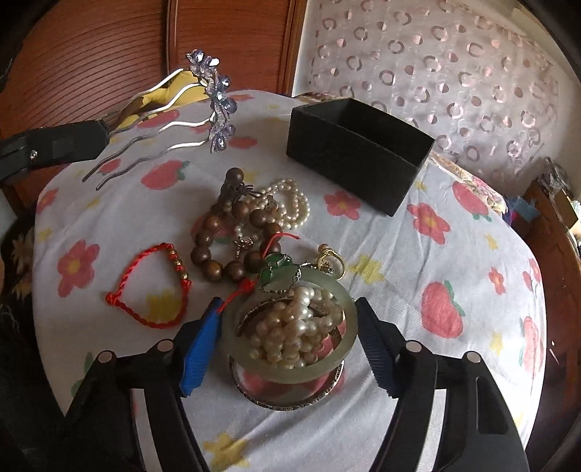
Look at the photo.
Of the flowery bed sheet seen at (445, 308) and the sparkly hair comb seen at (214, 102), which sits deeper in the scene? Looking at the flowery bed sheet seen at (445, 308) and the sparkly hair comb seen at (214, 102), the one further back is the flowery bed sheet.
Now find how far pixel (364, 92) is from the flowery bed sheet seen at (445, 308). Measured in 3D, the distance from the flowery bed sheet seen at (445, 308) to pixel (364, 92) is 211.6 centimeters.
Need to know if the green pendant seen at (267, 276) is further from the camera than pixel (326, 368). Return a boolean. true
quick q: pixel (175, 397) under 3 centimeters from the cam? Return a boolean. false
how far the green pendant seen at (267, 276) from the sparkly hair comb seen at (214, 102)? In the real scene, the green pendant seen at (267, 276) and the sparkly hair comb seen at (214, 102) are separated by 10.0 centimeters, point to point.
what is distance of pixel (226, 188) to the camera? From the look of it, pixel (226, 188) is 15.5 centimeters from the camera.
